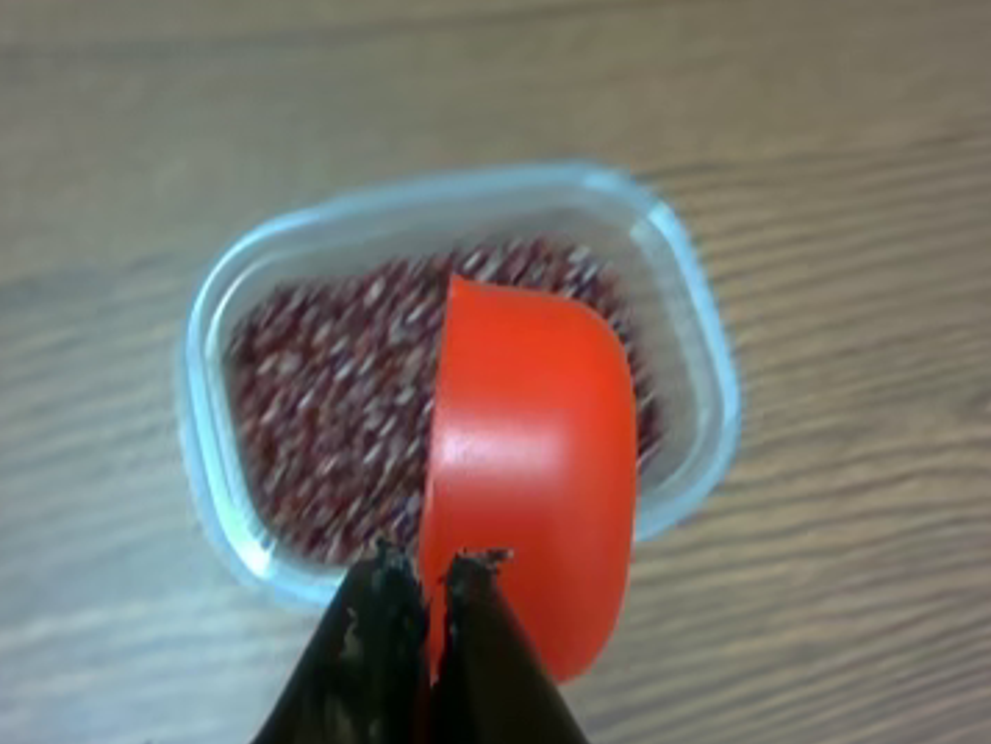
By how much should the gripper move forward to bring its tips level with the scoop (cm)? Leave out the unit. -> 3
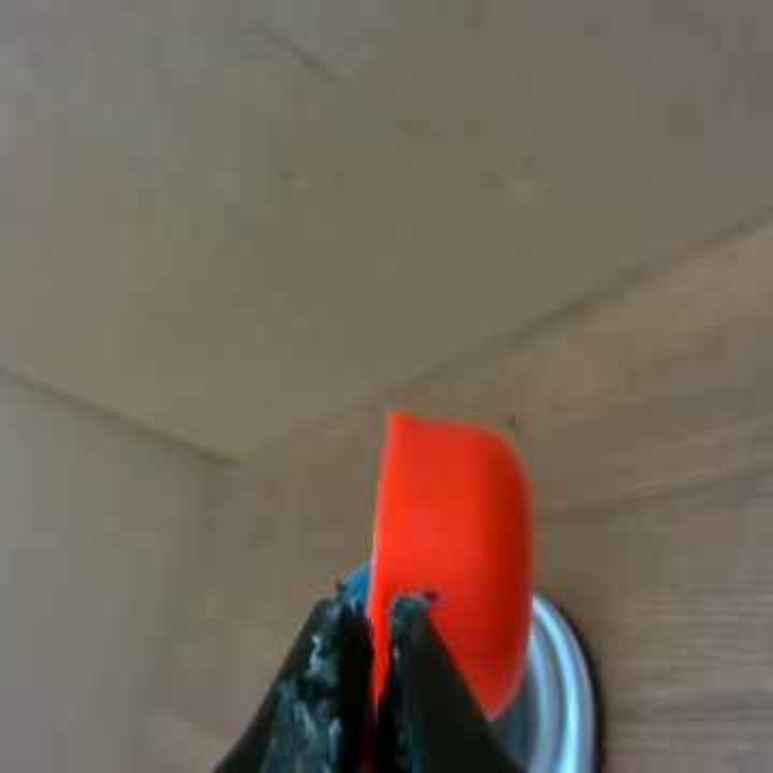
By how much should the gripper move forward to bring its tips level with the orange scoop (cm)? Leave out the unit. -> 2
